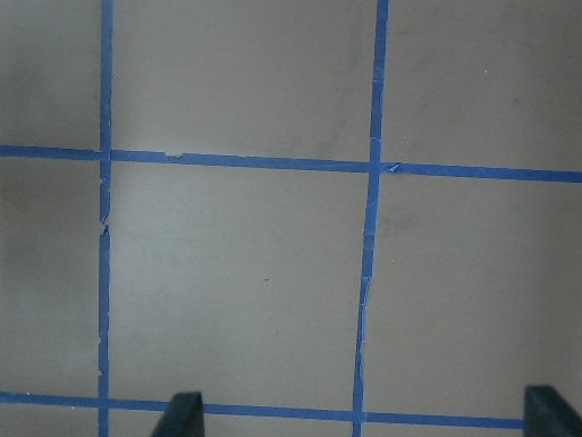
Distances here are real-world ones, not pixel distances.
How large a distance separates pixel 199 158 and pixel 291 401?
0.245 meters

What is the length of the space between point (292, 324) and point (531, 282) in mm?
226

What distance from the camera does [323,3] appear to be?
456mm

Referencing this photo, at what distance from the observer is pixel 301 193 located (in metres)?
0.480

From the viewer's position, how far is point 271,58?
0.465 metres

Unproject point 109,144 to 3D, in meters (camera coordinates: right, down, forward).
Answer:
(-0.163, -0.067, 0.484)

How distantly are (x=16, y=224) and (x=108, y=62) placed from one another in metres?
0.171

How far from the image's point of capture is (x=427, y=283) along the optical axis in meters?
0.484

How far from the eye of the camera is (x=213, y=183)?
48.3 cm

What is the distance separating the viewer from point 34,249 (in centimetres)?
50.1

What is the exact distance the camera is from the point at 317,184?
18.81 inches

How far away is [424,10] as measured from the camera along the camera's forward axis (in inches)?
17.78

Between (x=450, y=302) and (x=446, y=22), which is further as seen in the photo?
(x=450, y=302)

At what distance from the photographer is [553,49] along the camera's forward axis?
44.9 centimetres

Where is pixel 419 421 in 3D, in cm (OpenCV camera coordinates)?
(12.3, 19.5, 50.2)

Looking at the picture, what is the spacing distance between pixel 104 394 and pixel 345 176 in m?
0.310

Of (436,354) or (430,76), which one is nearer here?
(430,76)

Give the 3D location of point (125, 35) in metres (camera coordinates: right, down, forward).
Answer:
(-0.146, -0.161, 0.470)

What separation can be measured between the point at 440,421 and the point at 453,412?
0.049ft

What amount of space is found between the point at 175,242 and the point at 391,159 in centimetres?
21.2
